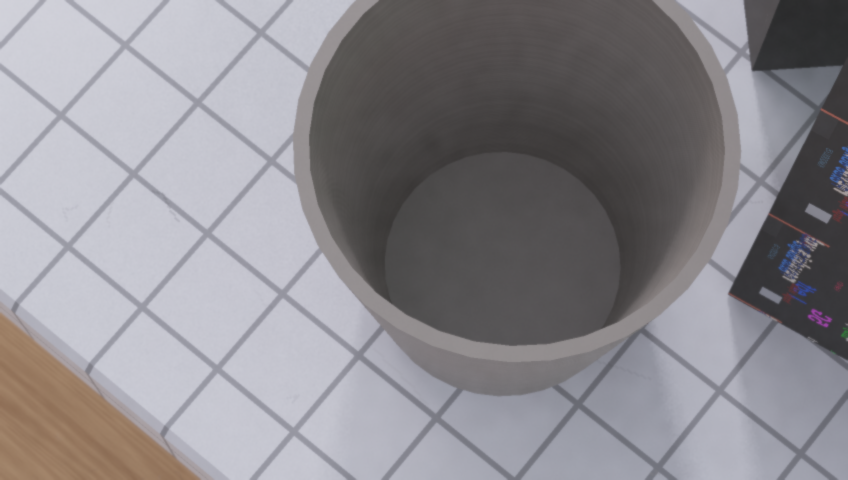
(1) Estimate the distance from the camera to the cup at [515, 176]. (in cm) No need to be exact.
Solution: 49 cm
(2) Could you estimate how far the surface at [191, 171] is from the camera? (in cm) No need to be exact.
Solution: 50 cm
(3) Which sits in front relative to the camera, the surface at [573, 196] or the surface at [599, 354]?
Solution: the surface at [599, 354]
